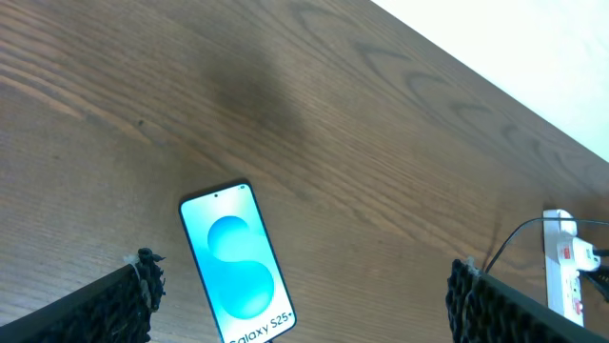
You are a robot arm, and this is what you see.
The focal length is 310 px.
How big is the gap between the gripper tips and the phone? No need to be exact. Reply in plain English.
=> Something like 22 cm.
